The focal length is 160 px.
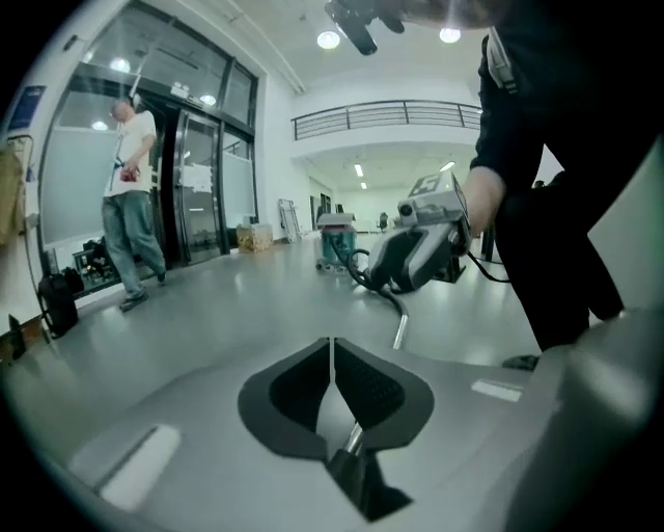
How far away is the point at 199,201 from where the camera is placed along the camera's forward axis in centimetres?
189.8

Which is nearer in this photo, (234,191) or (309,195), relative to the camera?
(234,191)

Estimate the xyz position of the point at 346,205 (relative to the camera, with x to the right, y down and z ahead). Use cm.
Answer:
(69.5, -315.7, 808.3)

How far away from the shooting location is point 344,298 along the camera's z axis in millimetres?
839

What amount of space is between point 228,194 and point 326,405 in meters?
3.308

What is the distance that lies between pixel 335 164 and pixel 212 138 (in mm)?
3666

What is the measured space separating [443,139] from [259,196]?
4.466m

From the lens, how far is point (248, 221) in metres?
3.014

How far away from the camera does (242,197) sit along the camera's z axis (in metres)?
2.778

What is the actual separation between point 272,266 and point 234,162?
251.4 cm

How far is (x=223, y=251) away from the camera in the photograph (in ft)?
7.965

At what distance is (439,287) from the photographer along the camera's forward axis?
0.894 m

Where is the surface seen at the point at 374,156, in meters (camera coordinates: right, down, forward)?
(1.179, -3.100, 3.916)

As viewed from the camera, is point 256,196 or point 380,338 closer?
point 380,338

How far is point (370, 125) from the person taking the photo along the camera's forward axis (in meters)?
3.119

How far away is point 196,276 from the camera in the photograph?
4.322 ft

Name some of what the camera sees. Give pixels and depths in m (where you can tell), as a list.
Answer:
- vacuum cleaner [337,240]: 1.258 m
- person [129,197]
